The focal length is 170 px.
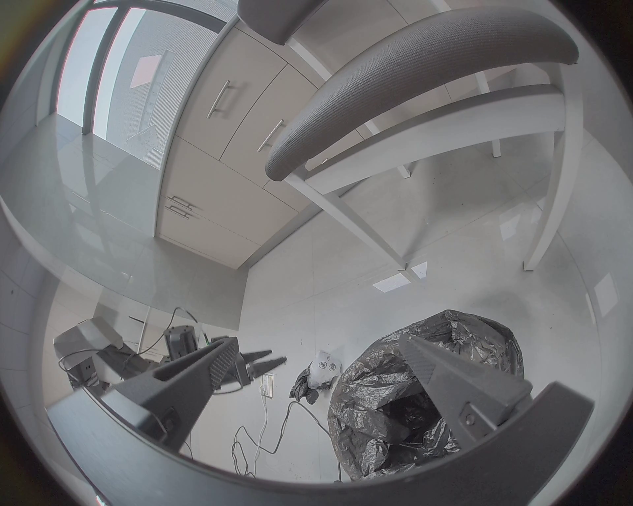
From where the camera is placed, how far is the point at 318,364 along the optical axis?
1.481 ft

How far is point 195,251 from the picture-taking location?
3.513ft

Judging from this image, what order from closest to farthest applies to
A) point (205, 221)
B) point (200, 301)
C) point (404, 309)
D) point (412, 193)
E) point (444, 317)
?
point (444, 317) < point (404, 309) < point (412, 193) < point (205, 221) < point (200, 301)

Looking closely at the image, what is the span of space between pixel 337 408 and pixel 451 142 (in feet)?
1.15

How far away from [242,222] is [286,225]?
256 millimetres

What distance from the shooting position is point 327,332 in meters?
0.57

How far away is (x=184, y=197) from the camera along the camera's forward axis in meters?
0.71

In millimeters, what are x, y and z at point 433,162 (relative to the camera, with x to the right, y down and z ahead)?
(430, -336, 509)

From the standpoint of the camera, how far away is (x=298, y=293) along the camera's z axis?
78.8 cm

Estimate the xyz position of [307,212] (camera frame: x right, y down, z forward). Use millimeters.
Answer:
(-55, -228, 939)

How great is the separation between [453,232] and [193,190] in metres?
1.06

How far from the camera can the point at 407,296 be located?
42.7 centimetres

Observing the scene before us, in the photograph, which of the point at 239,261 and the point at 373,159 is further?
the point at 239,261

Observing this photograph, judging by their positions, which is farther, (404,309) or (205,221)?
(205,221)

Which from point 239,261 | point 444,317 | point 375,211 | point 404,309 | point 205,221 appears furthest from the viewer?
point 239,261

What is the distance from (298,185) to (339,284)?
0.45 metres

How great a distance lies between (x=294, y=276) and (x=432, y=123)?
2.708 feet

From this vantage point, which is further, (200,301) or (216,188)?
(200,301)

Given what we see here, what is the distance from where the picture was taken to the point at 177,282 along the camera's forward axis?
0.92 metres

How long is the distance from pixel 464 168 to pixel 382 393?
64.8 centimetres

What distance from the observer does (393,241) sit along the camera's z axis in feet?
1.74

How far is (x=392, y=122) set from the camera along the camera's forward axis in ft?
1.60

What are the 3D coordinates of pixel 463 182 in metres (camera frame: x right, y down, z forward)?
(0.453, -0.218, 0.403)
